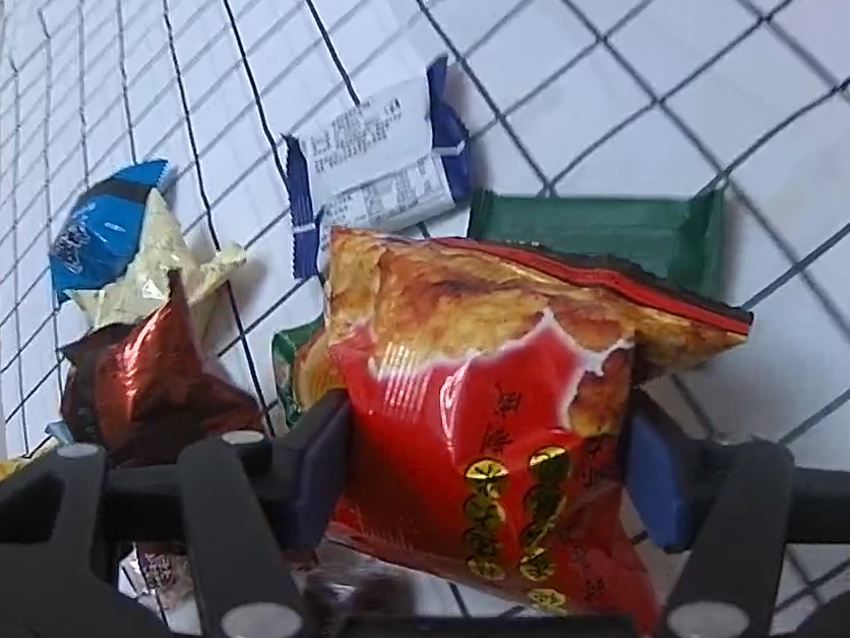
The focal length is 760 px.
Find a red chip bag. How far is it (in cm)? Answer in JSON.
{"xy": [490, 369], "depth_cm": 12.2}
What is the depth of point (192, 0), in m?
0.45
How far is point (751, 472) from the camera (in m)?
0.09
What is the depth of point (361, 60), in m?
0.34
